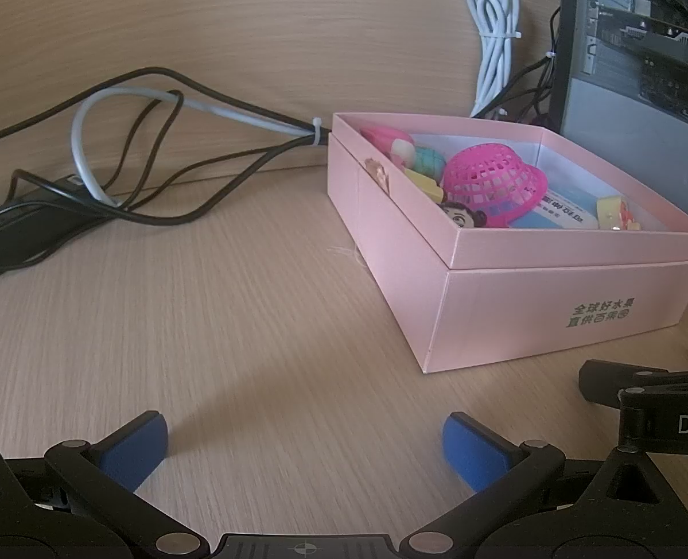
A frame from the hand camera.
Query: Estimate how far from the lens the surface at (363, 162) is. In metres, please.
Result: 0.242 metres from the camera.
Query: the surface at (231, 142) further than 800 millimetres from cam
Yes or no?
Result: No.
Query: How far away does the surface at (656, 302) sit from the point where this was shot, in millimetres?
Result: Looks like 200 millimetres.
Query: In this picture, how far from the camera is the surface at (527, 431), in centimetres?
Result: Depth: 15.7 centimetres.
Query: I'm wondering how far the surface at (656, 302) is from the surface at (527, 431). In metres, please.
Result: Roughly 0.124 metres.
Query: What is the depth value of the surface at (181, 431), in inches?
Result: The camera is 5.8 inches from the surface at (181, 431).
